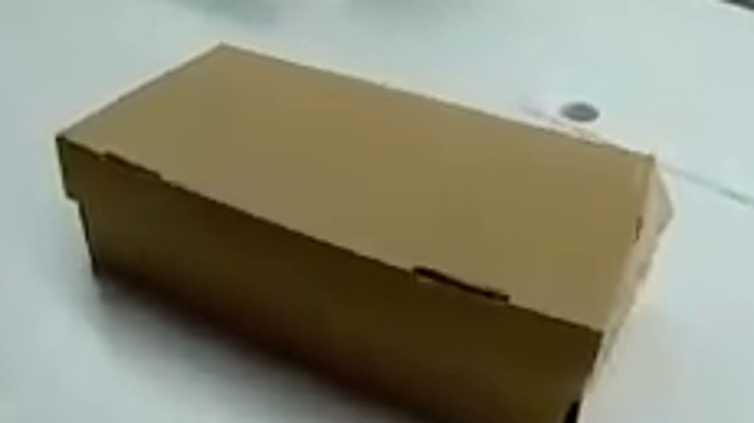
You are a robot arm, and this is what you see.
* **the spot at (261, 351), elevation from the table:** 0.0 centimeters
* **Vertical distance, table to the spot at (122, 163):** 8.8 centimeters
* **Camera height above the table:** 27.3 centimeters
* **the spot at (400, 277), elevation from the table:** 8.6 centimeters
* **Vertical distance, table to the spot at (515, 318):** 8.5 centimeters
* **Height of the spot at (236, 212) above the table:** 8.8 centimeters
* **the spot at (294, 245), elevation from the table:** 8.2 centimeters
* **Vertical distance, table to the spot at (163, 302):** 0.0 centimeters
